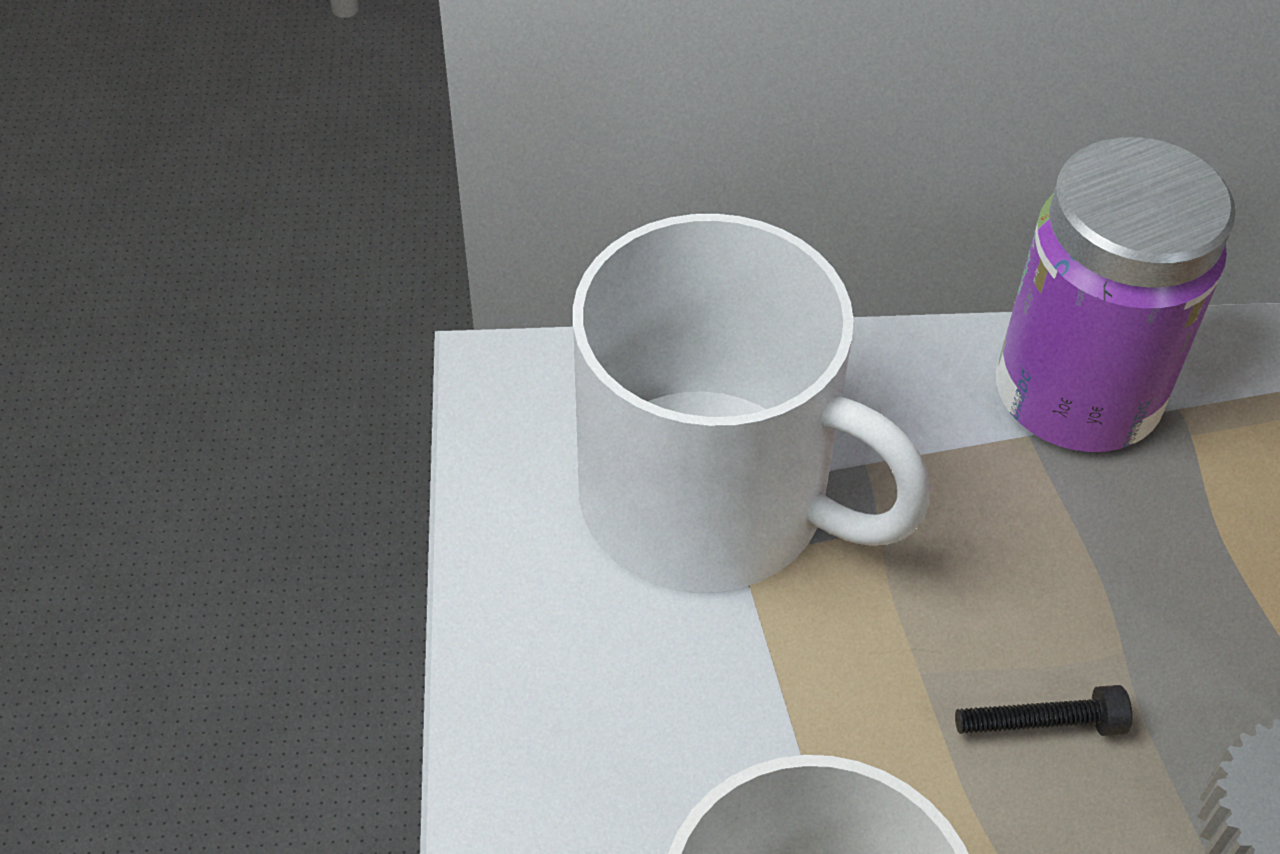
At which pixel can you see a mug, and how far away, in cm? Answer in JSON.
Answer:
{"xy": [721, 355], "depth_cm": 58.1}

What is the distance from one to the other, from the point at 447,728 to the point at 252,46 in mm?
1345

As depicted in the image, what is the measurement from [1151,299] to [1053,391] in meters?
0.055

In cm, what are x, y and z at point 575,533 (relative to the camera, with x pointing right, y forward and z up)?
(-2.2, 56.7, -3.6)

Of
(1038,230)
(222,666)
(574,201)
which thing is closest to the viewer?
(1038,230)

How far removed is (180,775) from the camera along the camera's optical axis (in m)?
1.231

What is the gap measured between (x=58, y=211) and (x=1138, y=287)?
128.4 centimetres

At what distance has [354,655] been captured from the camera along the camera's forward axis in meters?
1.294

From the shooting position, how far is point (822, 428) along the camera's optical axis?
0.508m

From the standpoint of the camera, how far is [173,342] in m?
1.484

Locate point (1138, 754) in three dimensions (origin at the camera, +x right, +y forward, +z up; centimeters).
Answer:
(15.4, 51.7, -10.1)

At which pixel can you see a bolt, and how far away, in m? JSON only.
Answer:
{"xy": [1095, 711], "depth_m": 0.514}

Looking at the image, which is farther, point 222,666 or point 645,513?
point 222,666

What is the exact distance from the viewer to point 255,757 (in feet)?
4.070

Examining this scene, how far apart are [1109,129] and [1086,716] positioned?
20.40 inches

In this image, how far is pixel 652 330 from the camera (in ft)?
1.853

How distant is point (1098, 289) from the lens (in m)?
0.523

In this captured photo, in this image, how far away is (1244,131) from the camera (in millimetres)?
952

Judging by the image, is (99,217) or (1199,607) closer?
(1199,607)
